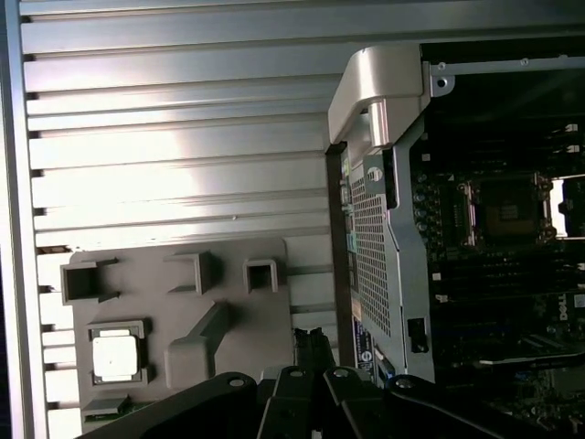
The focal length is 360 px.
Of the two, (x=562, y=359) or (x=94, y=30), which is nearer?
(x=562, y=359)

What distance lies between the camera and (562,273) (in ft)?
1.177

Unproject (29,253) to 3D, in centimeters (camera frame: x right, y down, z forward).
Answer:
(-26.8, 2.8, 36.8)

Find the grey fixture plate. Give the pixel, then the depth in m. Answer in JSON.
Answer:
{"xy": [156, 302], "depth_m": 0.365}

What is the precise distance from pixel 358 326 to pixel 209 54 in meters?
0.315

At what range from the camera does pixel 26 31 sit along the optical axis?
0.371 metres

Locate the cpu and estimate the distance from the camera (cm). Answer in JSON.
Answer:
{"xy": [117, 354], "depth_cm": 34.8}

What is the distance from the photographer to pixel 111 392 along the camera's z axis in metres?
0.360

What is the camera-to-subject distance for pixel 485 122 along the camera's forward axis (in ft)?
1.181

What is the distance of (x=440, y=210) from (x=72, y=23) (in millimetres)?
422

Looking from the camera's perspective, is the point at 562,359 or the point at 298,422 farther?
the point at 562,359

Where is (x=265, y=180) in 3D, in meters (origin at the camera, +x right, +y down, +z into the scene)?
(-0.026, -0.047, 0.374)

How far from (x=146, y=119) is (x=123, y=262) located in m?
0.148

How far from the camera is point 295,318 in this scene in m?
0.373

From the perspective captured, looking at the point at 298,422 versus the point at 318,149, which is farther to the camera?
the point at 318,149

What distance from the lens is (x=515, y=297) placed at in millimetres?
360

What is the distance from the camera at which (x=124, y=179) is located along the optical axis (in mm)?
371

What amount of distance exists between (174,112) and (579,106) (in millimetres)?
392

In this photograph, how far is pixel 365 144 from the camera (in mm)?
264
